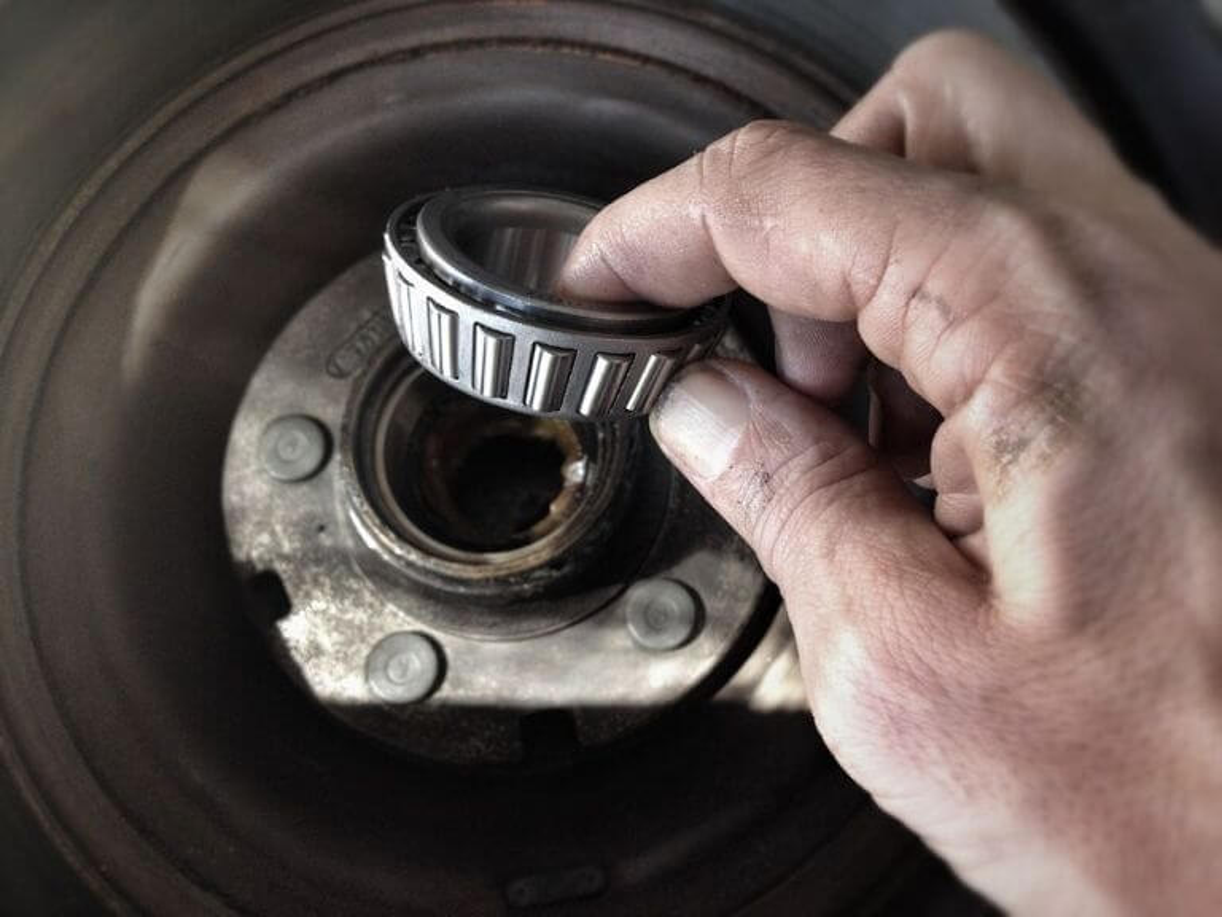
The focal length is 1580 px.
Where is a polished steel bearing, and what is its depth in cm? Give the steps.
Location: (517, 309)
Endpoints: (387, 236), (670, 376)
Size in the image = √((670 − 387)² + (376 − 236)²) = 316 px
True size ≈ 6.2 cm
Distance = focal length × true size ÷ size in the image = 1580 × 6.2 ÷ 316 = 31.0 cm
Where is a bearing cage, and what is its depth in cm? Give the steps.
Location: (532, 344)
Endpoints: (392, 303), (669, 379)
Size in the image = √((669 − 392)² + (379 − 303)²) = 287 px
True size ≈ 5.6 cm
Distance = focal length × true size ÷ size in the image = 1580 × 5.6 ÷ 287 = 30.8 cm
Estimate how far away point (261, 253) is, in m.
0.369
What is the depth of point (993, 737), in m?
0.253
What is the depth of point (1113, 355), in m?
0.253
